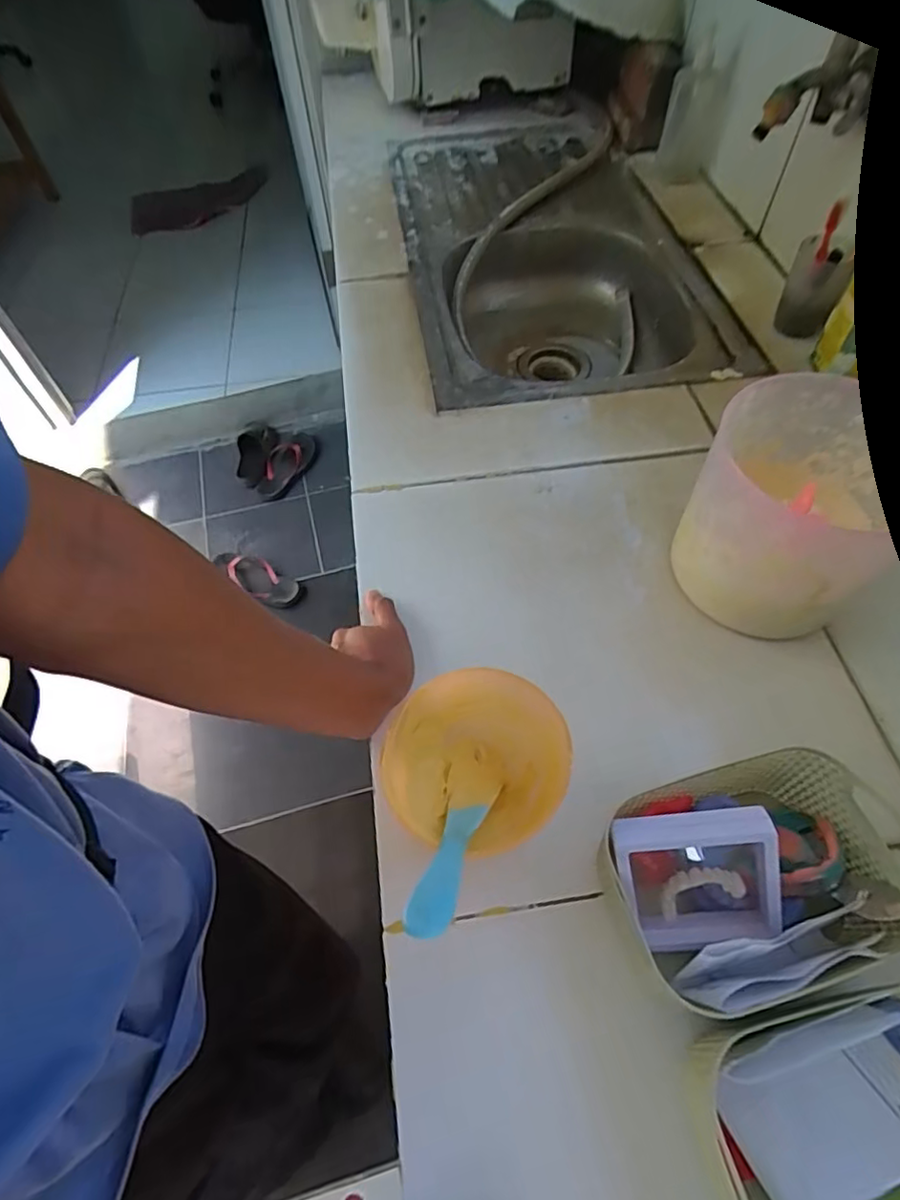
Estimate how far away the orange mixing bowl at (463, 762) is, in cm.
41.9
